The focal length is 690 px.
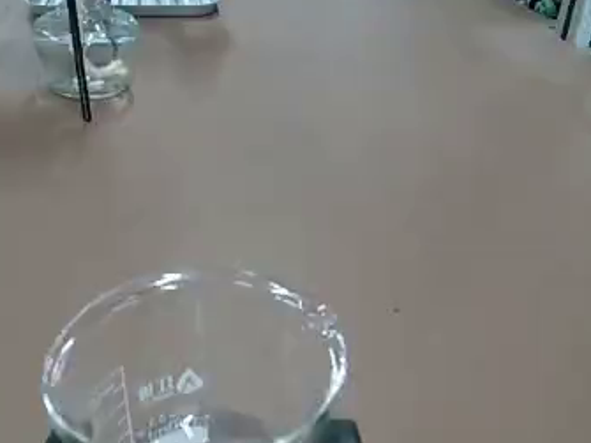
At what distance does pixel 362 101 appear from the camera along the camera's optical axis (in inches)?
20.34

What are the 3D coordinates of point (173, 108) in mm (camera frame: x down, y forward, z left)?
(-81, 483, 87)

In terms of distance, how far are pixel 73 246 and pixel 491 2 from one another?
64.3cm

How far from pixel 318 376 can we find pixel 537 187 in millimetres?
299

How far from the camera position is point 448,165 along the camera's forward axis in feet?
1.427

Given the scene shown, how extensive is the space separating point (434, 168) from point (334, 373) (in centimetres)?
30.2

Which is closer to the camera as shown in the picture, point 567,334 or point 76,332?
point 76,332

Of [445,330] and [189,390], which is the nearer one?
[189,390]

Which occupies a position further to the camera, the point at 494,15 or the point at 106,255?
the point at 494,15

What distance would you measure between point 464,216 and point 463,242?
0.028m

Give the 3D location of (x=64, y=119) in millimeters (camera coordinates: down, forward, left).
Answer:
(-70, 457, 159)

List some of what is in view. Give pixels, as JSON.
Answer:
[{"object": "glass cup", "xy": [193, 442]}, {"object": "little glass lamp", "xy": [106, 50]}]

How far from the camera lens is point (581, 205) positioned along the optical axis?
1.319ft

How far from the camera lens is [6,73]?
52.6 cm

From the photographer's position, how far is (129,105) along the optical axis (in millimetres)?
485

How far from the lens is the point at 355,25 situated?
689mm

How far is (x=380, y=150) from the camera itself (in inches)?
17.56

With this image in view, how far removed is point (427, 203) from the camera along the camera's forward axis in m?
0.391
